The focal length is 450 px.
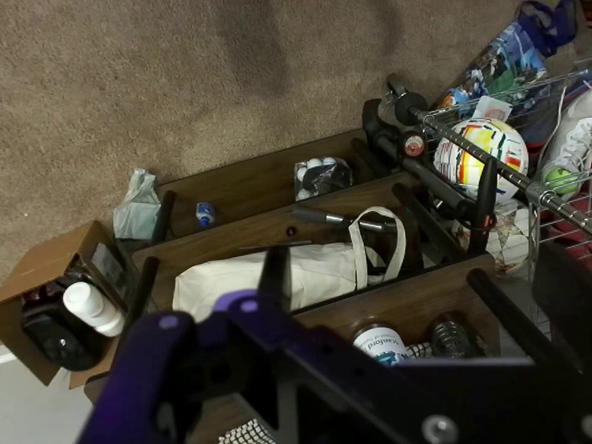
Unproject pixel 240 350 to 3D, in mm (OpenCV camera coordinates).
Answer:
(-13, 31, 111)

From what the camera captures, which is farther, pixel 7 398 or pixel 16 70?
pixel 7 398

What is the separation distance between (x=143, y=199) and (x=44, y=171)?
25.7 cm

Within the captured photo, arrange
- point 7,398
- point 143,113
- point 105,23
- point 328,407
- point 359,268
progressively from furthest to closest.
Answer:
point 7,398
point 143,113
point 105,23
point 359,268
point 328,407

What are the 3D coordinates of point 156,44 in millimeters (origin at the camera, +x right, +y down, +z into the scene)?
(-335, -431, 1131)

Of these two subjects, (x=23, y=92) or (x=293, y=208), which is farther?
(x=23, y=92)

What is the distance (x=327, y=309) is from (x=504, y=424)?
56.6 cm

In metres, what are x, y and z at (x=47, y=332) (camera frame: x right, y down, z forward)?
(-0.609, 0.271, 1.164)

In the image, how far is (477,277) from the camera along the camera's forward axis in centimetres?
63.8

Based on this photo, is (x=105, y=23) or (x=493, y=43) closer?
(x=105, y=23)

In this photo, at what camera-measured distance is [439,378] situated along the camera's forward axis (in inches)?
3.57

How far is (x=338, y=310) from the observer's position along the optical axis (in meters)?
0.640

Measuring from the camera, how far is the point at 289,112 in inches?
49.76

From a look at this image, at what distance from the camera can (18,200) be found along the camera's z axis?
1274 mm

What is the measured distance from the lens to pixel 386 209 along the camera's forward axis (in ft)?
3.163

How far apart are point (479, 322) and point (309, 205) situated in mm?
422

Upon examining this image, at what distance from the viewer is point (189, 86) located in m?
1.190

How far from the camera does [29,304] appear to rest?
115.8 centimetres

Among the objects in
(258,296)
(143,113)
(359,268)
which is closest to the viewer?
(258,296)

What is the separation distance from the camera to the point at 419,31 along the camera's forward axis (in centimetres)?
120.4

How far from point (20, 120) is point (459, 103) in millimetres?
1119

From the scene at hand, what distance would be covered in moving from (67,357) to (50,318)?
130 mm

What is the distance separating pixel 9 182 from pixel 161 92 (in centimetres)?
46.7
